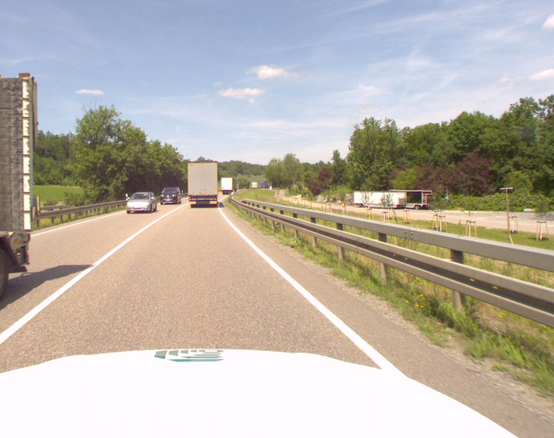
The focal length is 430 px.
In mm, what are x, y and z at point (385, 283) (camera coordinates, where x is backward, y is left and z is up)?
(-7110, -1543, -949)

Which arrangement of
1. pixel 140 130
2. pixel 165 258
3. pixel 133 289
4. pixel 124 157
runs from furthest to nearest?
pixel 140 130 → pixel 124 157 → pixel 165 258 → pixel 133 289

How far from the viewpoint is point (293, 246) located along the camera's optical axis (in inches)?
464

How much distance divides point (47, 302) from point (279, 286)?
3.53 m

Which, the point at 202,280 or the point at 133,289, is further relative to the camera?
the point at 202,280

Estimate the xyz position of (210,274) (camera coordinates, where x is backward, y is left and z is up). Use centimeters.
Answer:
(-769, 127, -99)

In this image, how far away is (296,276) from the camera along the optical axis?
7.89 meters

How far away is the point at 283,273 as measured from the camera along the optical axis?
318 inches

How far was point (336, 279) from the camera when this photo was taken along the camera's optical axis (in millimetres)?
7821

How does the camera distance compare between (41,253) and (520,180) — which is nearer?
(41,253)

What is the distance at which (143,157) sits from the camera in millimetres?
51503

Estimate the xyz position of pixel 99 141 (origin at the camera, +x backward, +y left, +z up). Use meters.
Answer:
(-49.52, 22.38, 9.52)

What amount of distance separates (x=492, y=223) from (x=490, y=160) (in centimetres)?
2733

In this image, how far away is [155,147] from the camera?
227ft

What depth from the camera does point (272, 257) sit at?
10.1 meters

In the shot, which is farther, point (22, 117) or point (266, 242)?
point (266, 242)

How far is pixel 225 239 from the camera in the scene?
13.3 metres

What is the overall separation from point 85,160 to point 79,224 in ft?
110

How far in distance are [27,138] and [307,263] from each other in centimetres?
613

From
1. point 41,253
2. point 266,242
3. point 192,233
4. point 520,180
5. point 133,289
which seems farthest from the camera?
point 520,180

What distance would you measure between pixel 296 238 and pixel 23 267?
27.4 feet

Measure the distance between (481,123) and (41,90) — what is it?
9307cm

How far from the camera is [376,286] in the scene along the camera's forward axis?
23.0 ft
